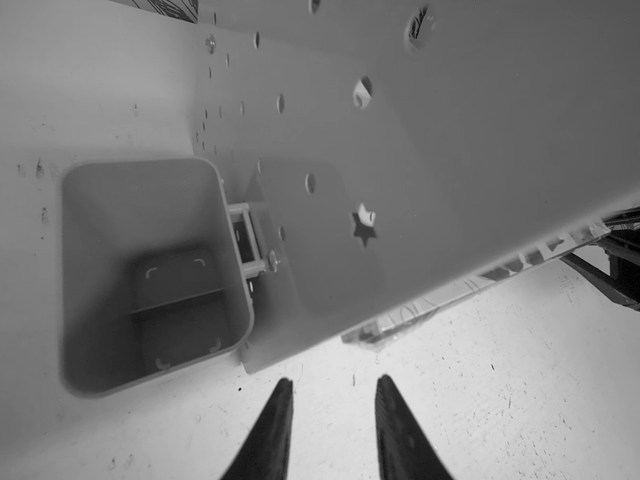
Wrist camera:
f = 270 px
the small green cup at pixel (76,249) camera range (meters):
0.114
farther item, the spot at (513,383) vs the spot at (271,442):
spot at (513,383)
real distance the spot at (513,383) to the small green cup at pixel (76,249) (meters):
0.391
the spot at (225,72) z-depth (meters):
0.140
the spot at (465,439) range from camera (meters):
0.245
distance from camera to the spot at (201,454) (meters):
0.175
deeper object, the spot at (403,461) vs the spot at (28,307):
spot at (28,307)
